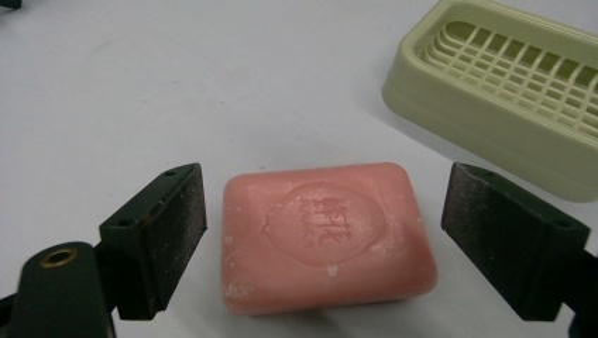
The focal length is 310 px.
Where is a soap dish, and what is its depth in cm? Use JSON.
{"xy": [492, 78], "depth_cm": 17.2}
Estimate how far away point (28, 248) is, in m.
0.138
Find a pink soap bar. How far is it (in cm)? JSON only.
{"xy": [326, 247], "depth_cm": 10.8}
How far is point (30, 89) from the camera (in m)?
0.192
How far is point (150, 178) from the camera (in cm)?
15.7
